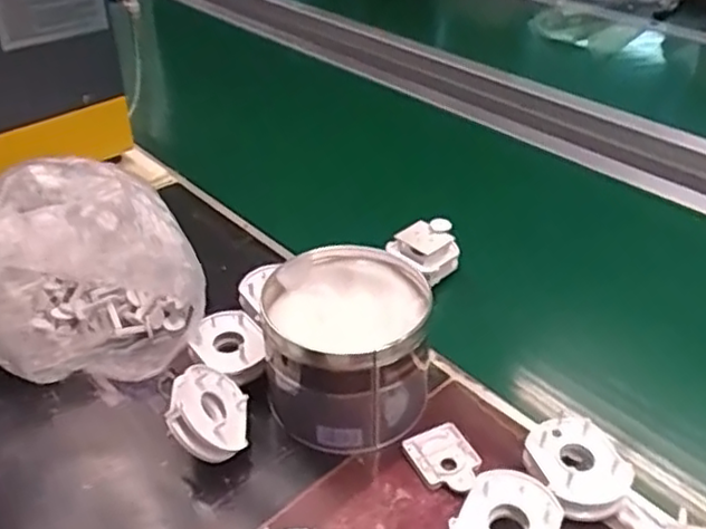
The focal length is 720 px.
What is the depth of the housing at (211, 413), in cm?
53.9
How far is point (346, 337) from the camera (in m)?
0.521
